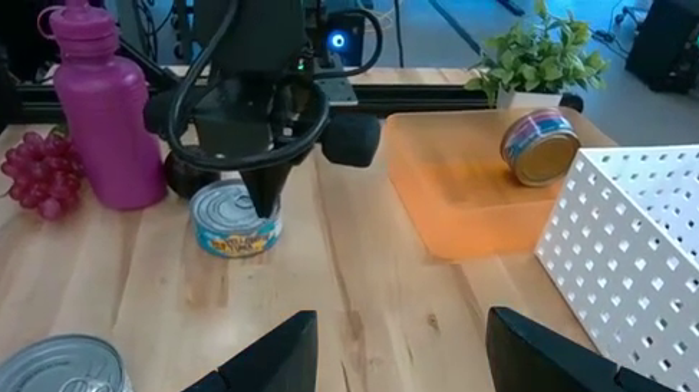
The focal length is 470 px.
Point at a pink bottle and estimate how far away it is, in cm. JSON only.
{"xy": [101, 86], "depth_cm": 39.2}
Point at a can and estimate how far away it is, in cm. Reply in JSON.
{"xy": [59, 388], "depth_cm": 29.8}
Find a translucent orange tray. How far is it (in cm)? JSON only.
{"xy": [480, 214], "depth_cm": 42.4}
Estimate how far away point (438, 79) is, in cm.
77.0
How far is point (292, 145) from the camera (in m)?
0.324
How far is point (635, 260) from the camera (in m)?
0.342
